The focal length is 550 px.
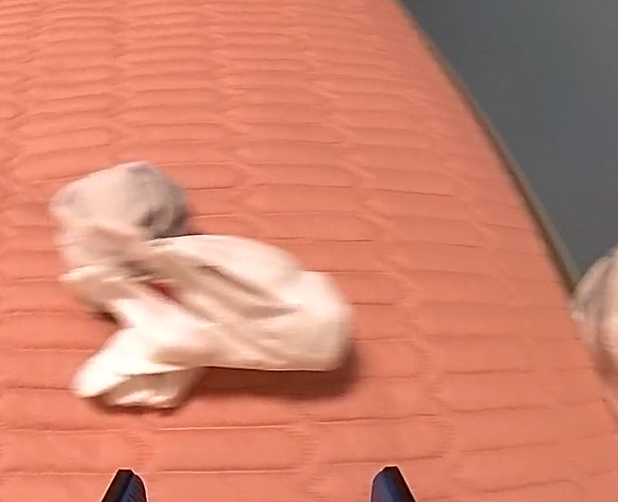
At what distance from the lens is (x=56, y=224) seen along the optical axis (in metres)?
0.26

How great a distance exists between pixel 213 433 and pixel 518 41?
106.4cm

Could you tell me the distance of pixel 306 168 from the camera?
0.30m

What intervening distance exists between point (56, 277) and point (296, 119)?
0.17 metres

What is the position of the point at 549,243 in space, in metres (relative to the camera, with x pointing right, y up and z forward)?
(0.469, 0.028, 0.994)

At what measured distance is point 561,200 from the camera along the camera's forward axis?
951mm

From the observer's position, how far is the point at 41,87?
0.32 meters

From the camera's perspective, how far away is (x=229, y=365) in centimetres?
19.9

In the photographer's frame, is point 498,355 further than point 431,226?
No

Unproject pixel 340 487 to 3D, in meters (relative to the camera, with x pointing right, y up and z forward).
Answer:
(0.014, -0.094, 0.203)

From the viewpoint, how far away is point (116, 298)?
7.71 inches

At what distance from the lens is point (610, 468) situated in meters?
0.23

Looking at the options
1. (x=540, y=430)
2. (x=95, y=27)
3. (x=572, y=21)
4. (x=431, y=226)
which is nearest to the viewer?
(x=540, y=430)

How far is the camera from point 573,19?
844mm

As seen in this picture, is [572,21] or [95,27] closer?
[95,27]

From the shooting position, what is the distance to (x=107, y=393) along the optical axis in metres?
0.20

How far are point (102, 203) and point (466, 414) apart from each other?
181mm

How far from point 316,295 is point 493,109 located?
3.506 feet

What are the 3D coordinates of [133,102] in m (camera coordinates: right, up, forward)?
(-0.106, 0.096, 0.319)

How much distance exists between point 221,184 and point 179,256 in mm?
106

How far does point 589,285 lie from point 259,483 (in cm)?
25.3

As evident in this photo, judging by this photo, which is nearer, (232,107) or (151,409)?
(151,409)

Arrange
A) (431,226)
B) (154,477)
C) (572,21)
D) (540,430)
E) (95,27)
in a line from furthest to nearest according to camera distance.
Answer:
(572,21), (95,27), (431,226), (540,430), (154,477)
